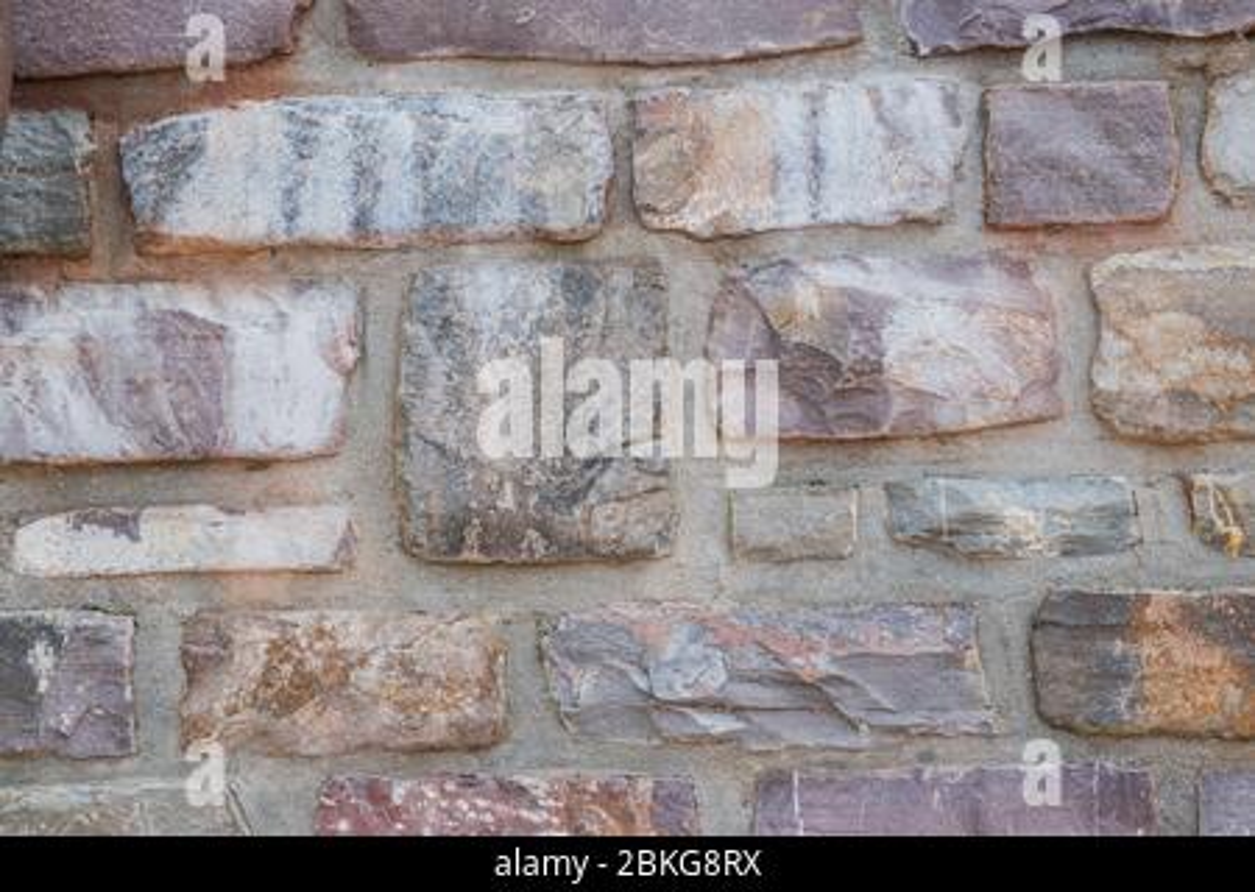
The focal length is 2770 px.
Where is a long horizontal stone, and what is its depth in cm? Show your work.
Location: (369, 171)
Endpoints: (129, 182), (609, 160)
Span in pixels = √((609 − 129)² + (182 − 160)²) = 481 px
True span ≈ 35.6 cm
Depth = focal length × true span ÷ span in pixels = 2770 × 35.6 ÷ 481 = 205.0 cm
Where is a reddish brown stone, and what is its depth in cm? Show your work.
Location: (506, 806)
Endpoints: (319, 806), (695, 806)
Span in pixels = 695 − 319 = 376 px
True span ≈ 27.9 cm
Depth = focal length × true span ÷ span in pixels = 2770 × 27.9 ÷ 376 = 205.5 cm
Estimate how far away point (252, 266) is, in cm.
206.2
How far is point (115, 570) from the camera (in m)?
2.056
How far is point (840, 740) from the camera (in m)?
2.048
